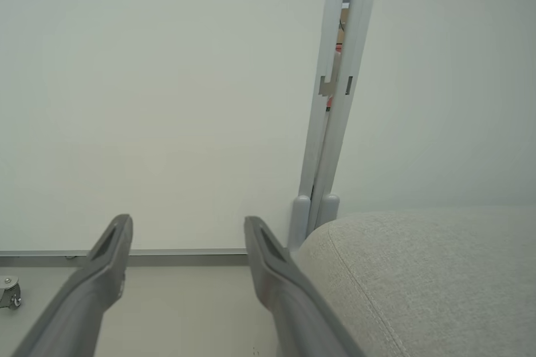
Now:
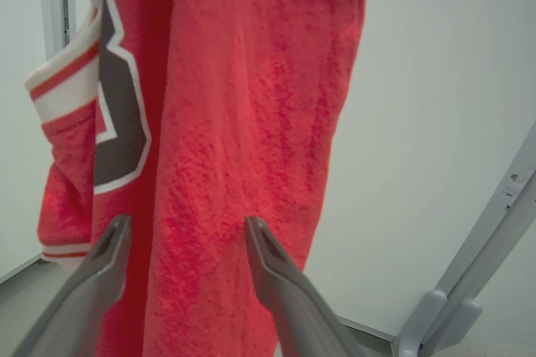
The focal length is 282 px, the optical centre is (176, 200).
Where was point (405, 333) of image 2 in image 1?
[291, 239]
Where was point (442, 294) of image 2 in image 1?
[306, 197]
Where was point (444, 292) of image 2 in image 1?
[307, 195]
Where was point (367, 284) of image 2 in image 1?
[248, 210]
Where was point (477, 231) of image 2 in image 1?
[312, 134]
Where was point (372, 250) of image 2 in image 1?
[240, 180]
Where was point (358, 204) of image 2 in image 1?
[215, 142]
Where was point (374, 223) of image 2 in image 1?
[233, 155]
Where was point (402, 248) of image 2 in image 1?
[262, 168]
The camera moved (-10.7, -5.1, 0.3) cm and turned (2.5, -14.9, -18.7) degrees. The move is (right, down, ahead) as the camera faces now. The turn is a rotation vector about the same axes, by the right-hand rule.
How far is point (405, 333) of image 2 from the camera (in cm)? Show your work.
Match in image 1: (291, 239)
Lens distortion: too large to triangulate
Depth ≈ 61.8 cm
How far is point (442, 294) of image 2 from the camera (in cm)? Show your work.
Match in image 1: (306, 197)
Lens distortion: too large to triangulate
Depth ≈ 56.2 cm
